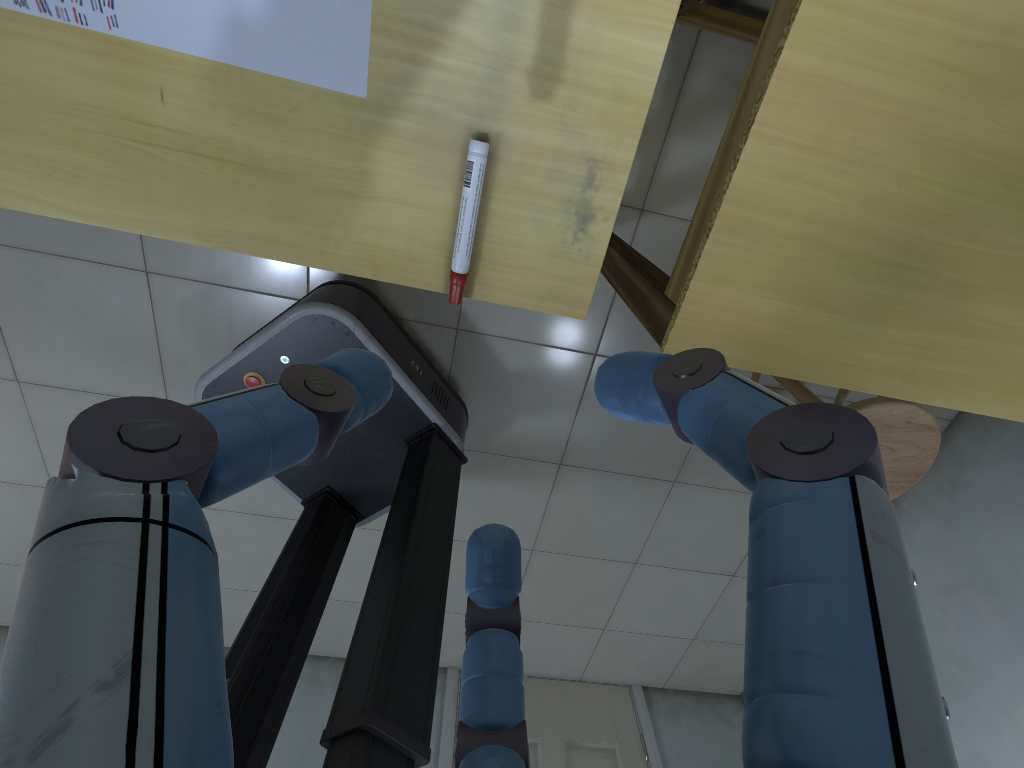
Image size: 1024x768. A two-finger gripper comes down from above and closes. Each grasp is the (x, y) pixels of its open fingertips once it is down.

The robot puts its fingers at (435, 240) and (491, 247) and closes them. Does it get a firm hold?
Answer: Yes

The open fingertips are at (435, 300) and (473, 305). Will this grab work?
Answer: No

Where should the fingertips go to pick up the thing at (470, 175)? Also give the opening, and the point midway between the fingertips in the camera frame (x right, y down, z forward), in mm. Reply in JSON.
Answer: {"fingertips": [[446, 222], [487, 231]], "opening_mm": 38, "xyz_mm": [-42, -145, 423]}

